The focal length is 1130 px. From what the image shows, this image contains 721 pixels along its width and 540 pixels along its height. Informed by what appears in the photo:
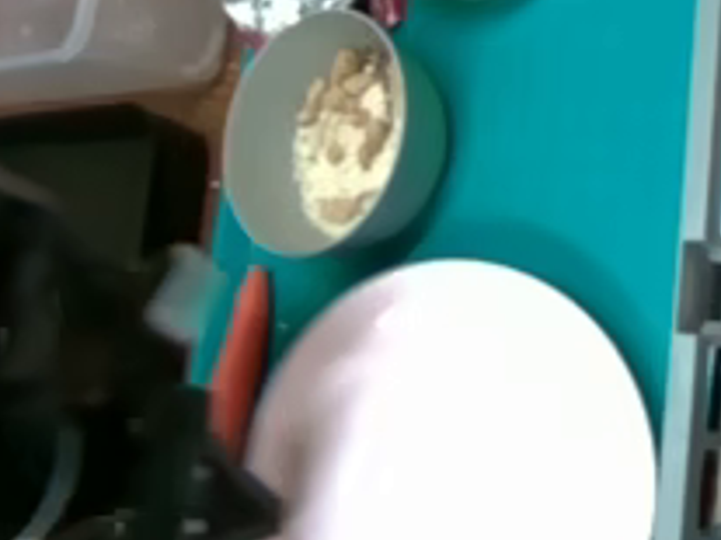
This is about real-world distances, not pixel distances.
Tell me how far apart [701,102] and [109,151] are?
0.469 meters

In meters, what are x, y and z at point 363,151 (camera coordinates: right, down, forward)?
(0.004, -0.059, 0.567)

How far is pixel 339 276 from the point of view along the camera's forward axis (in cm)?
58.9

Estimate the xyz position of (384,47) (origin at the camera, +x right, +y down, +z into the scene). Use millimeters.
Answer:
(13, -109, 555)

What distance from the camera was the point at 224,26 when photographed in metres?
0.673

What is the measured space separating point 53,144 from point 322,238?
0.280 meters

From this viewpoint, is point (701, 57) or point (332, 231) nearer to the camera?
point (701, 57)

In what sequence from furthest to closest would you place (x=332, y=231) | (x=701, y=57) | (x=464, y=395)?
(x=332, y=231)
(x=464, y=395)
(x=701, y=57)

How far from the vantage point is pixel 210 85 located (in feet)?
2.229

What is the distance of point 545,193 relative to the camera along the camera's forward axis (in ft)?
1.657

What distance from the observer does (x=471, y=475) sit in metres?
0.508

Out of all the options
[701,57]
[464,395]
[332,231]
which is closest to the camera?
[701,57]

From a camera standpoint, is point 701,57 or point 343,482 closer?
point 701,57

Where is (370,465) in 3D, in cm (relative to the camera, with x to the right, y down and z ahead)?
(0.8, 8.9, 54.0)

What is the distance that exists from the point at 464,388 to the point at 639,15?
184 mm

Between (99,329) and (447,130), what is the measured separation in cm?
19.5

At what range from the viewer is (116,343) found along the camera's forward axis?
1.451ft

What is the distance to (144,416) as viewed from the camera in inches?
17.20

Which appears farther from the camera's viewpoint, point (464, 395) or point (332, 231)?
point (332, 231)

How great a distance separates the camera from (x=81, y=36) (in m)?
0.601

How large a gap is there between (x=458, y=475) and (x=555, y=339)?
3.09 inches

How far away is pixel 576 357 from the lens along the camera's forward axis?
472mm

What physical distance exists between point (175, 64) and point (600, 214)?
0.280 meters
